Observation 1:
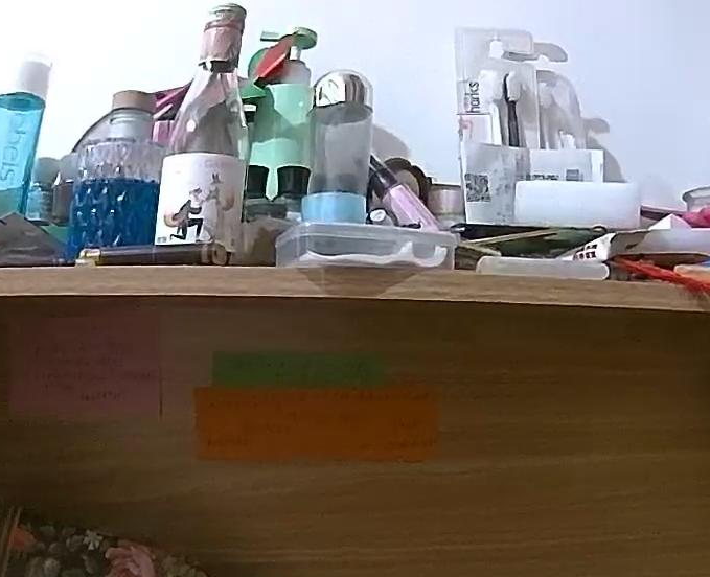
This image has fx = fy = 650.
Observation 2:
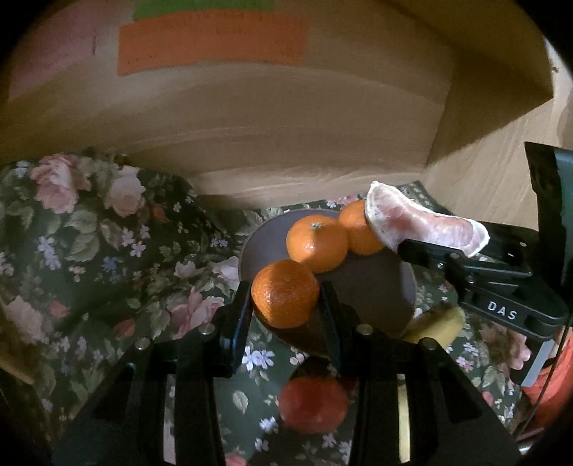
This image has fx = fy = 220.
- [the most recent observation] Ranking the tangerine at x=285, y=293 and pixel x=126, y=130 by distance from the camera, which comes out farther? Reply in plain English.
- The more distant is pixel x=126, y=130.
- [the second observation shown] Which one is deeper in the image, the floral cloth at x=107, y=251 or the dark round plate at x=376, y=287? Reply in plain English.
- I'd go with the dark round plate.
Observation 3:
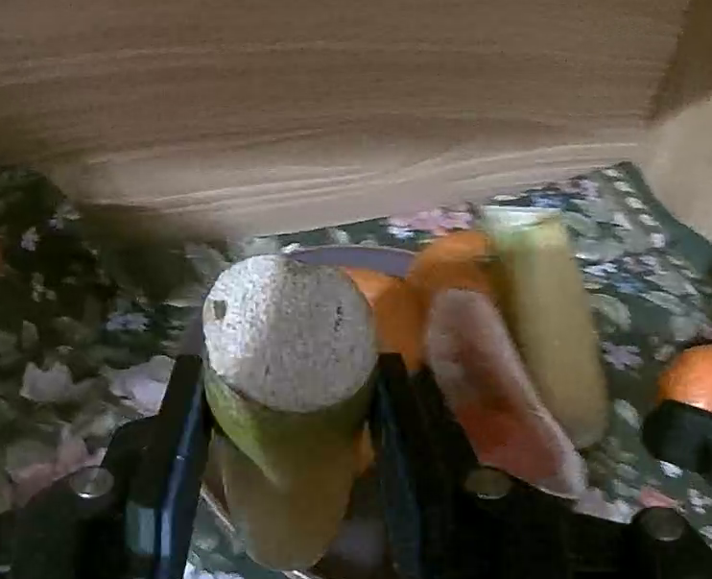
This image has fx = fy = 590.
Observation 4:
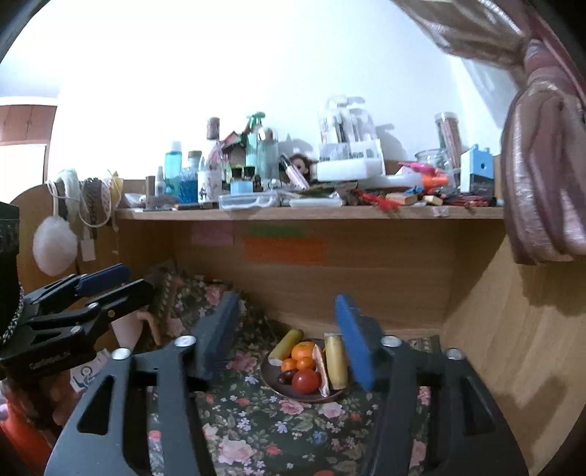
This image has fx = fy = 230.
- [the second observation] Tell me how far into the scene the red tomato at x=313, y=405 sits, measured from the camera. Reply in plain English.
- Roughly 104 mm.
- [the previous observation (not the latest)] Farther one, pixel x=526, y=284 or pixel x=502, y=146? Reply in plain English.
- Pixel x=502, y=146, by depth.
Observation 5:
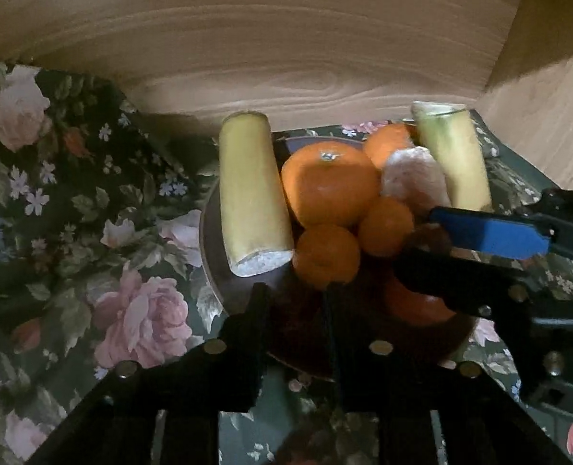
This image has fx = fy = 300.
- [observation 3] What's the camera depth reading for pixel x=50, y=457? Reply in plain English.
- Around 213 mm.
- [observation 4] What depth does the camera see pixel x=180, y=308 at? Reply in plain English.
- It's roughly 488 mm from the lens.
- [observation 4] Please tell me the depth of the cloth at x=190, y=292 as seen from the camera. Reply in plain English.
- The cloth at x=190, y=292 sits about 491 mm away.
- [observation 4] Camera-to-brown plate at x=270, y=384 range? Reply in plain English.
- Somewhere near 365 mm.
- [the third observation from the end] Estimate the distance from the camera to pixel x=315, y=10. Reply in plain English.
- Close to 270 mm.
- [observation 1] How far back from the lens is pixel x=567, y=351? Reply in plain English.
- I'd say 549 mm.
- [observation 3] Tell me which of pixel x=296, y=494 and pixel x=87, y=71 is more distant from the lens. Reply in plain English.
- Pixel x=87, y=71 sits farther back.
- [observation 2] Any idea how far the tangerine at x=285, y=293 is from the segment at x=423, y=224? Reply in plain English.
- Just about 113 mm.
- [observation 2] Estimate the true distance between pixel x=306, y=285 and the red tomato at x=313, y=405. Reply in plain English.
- About 82 mm.
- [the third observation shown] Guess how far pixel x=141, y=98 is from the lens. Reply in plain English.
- Somewhere near 264 mm.
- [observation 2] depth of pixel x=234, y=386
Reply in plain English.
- Depth: 139 mm.
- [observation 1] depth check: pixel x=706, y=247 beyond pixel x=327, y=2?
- no
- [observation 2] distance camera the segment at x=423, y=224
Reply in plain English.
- Approximately 139 mm.
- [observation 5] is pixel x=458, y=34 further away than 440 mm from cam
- no
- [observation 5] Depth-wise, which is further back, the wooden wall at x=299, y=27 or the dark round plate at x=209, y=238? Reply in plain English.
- The wooden wall lies farther out.
